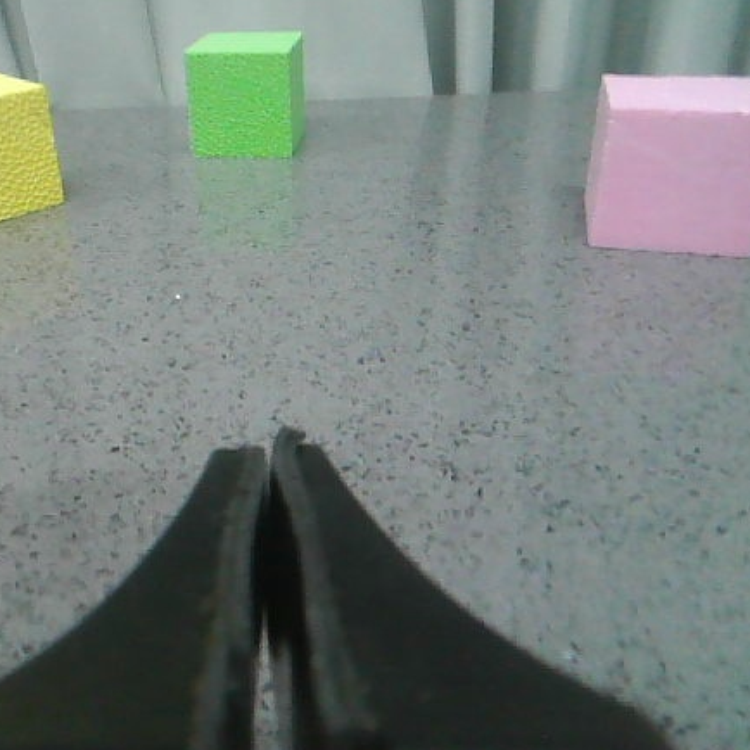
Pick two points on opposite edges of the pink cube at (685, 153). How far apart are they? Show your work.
Real size ≈ 7.7 cm
Opposite edges: (678, 250), (691, 76)
Apparent size = √((691 − 678)² + (250 − 76)²) = 174 px
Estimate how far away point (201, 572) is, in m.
0.082
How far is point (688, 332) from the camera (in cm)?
29.6
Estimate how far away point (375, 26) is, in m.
0.599
